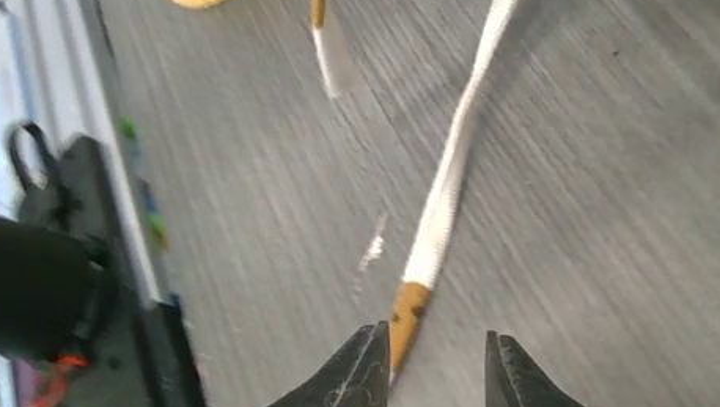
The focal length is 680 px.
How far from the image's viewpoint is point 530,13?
256 mm

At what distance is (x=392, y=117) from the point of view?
281 mm

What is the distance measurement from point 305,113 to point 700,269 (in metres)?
0.185

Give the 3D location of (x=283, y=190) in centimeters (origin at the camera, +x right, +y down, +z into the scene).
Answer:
(-3.2, -0.5, 30.6)

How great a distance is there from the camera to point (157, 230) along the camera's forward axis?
366 millimetres

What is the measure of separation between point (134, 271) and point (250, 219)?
0.246ft

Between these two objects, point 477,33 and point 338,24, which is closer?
point 477,33

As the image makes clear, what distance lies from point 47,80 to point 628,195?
0.398 m

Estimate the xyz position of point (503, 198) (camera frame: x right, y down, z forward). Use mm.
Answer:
(51, -2, 236)

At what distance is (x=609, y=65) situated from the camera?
22.8 centimetres

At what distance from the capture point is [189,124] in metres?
0.365

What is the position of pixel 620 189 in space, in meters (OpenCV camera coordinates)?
(0.083, -0.005, 0.210)

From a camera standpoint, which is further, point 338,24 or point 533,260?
point 338,24

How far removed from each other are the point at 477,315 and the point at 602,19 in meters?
0.112

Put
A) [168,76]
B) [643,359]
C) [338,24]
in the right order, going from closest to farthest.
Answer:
[643,359] → [338,24] → [168,76]

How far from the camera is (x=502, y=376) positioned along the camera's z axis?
11.0cm

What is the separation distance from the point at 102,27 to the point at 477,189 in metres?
0.333

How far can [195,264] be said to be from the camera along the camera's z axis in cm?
32.6

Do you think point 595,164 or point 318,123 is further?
point 318,123

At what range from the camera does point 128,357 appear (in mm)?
314

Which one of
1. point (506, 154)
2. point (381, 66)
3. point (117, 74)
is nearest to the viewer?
point (506, 154)

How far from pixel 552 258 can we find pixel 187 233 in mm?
187

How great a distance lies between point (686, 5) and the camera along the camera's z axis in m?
0.218
